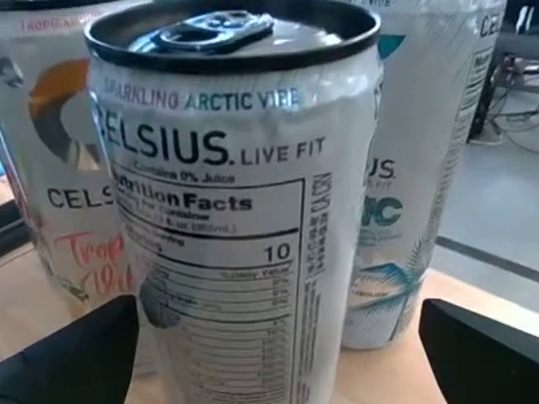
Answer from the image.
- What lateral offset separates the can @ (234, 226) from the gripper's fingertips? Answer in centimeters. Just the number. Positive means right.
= -1.3
